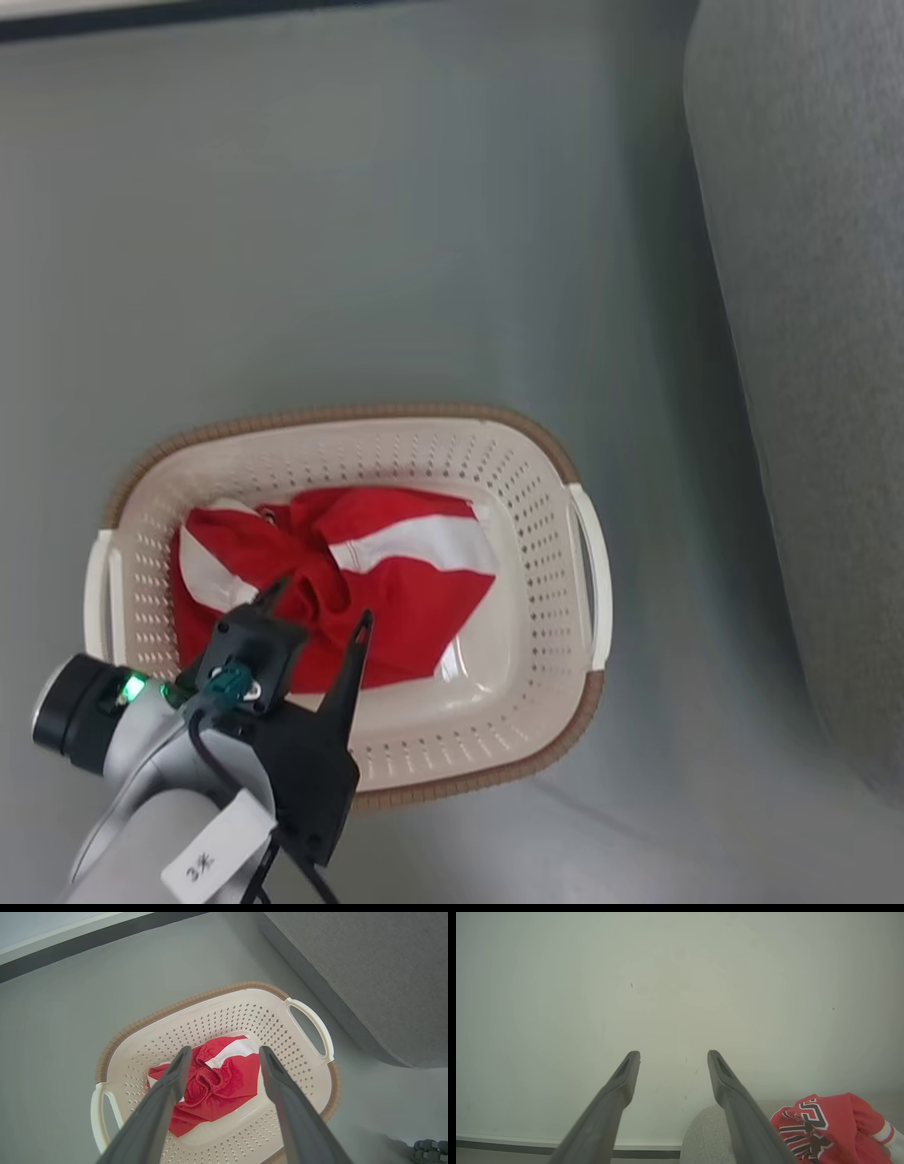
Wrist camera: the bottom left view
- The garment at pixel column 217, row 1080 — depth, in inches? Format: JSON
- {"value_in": 11.4}
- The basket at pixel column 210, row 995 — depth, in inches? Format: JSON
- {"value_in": 10.2}
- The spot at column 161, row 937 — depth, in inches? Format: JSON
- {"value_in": 17.1}
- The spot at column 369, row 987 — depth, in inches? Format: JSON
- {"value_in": 10.4}
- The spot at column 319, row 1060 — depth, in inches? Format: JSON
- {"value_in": 9.6}
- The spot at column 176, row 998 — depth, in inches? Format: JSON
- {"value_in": 15.3}
